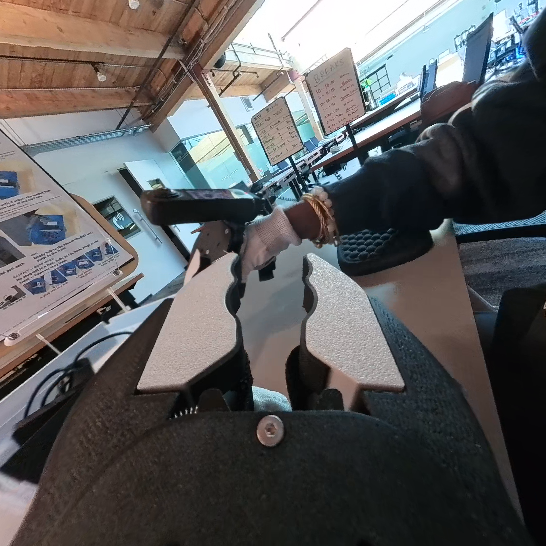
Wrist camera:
1. Compared with the surface at 494,49, is the surface at 403,138 closer to the camera? Write 1 for yes and 0 for no.
1
2. From the camera's point of view, which is nearer: the surface at 499,40 or the surface at 440,148?
the surface at 440,148
3. Camera distance of the surface at 294,228? (Unit: feet) Roughly is fine.
about 1 ft
4. Report the depth value at the surface at 82,126. (Unit: feet) Roughly is fine.
about 14 ft
5. Along the viewing direction, how far away is the surface at 104,172? (Unit: feet) Roughly is fine.
about 14 ft
